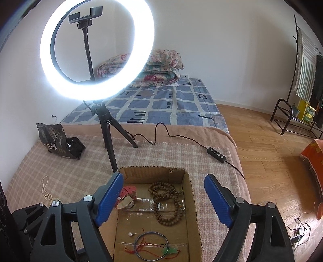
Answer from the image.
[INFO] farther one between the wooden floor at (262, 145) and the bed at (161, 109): the wooden floor
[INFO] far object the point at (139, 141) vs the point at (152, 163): the point at (139, 141)
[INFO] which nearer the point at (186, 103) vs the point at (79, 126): the point at (79, 126)
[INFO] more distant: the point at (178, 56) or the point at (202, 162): the point at (178, 56)
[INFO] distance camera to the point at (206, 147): 0.41m
